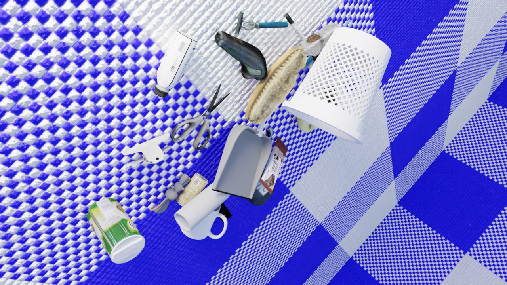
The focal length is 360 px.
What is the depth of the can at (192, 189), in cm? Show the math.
Edges: (203, 176), (180, 205)
Physical size parallel to the image plane ≈ 8.8 cm
Apparent size = √((203 − 180)² + (205 − 176)²) = 37 px
Distance from the camera = focal length × physical size ÷ apparent size = 360 × 8.8 ÷ 37 = 85.6 cm
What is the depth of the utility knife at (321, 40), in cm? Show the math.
Edges: (349, 19), (304, 70)
Physical size parallel to the image plane ≈ 17.3 cm
Apparent size = √((349 − 304)² + (70 − 19)²) = 68 px
Distance from the camera = focal length × physical size ÷ apparent size = 360 × 17.3 ÷ 68 = 91.6 cm
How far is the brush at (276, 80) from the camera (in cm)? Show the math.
Edges: (302, 48), (249, 121)
Physical size parallel to the image plane ≈ 19.5 cm
Apparent size = √((302 − 249)² + (121 − 48)²) = 90 px
Distance from the camera = focal length × physical size ÷ apparent size = 360 × 19.5 ÷ 90 = 78.0 cm
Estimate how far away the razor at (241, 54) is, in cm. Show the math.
Edges: (222, 31), (261, 80)
Physical size parallel to the image plane ≈ 12.6 cm
Apparent size = √((261 − 222)² + (80 − 31)²) = 63 px
Distance from the camera = focal length × physical size ÷ apparent size = 360 × 12.6 ÷ 63 = 72.0 cm
